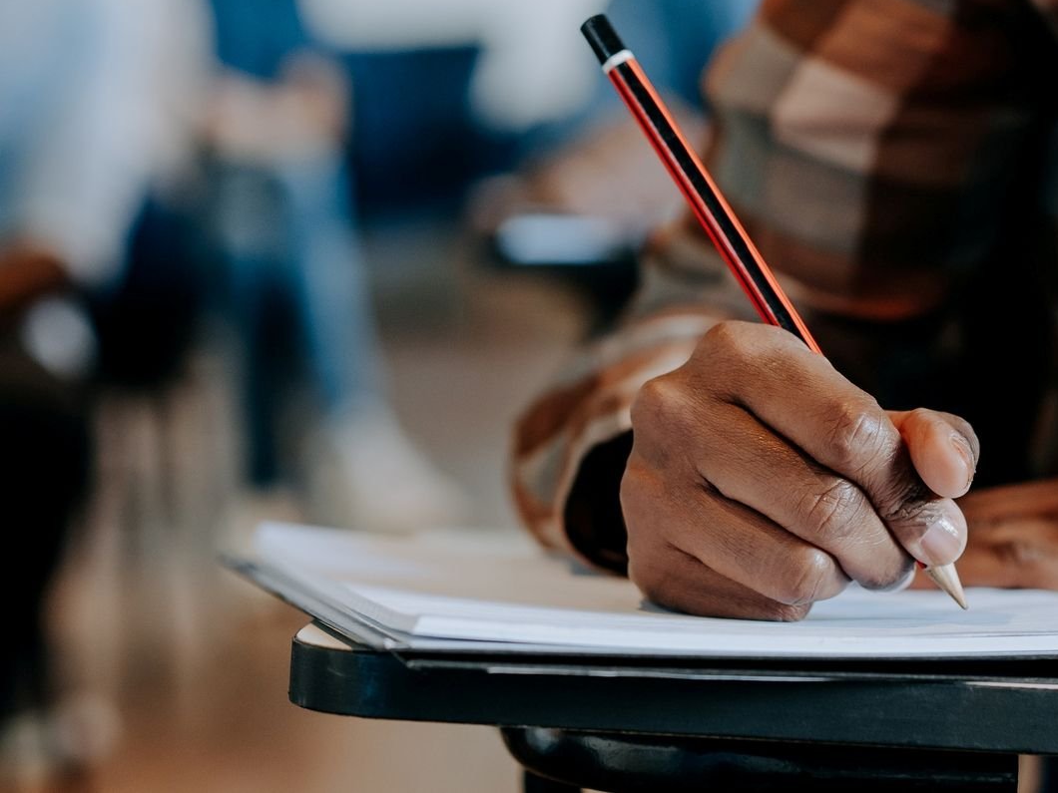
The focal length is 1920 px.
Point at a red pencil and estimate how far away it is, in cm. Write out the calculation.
Pixel: (709, 206)
Edge pixels: (591, 22), (962, 603)
Apparent span = √((962 - 591)² + (603 - 22)²) = 689 px
Real span ≈ 18.3 cm
Distance = focal length · real span / apparent span = 1920 · 18.3 / 689 = 51.0 cm
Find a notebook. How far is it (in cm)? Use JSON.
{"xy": [627, 625], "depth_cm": 45.6}
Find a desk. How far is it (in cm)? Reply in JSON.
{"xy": [785, 719], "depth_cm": 42.6}
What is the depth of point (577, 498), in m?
0.599
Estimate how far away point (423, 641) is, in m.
0.421
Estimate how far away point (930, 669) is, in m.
0.430
